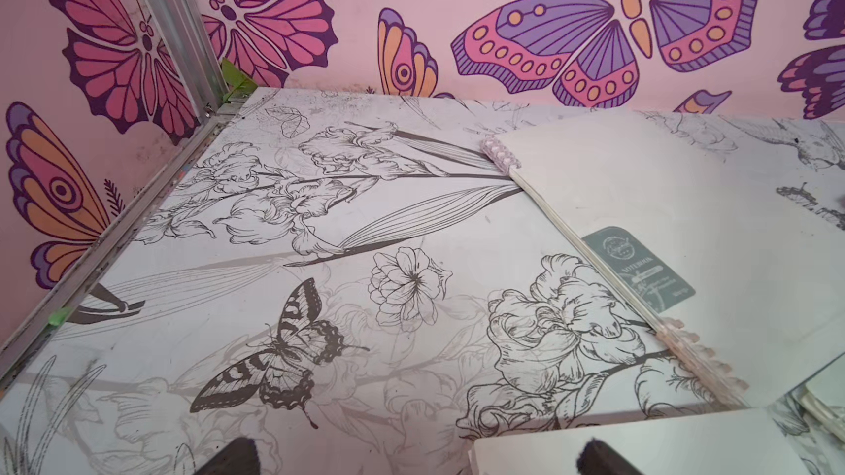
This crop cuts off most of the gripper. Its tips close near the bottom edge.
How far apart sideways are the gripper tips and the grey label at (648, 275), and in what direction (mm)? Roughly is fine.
151 to the right
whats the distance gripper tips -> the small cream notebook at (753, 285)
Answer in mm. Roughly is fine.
250
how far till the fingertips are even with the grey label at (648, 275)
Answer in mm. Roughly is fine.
131
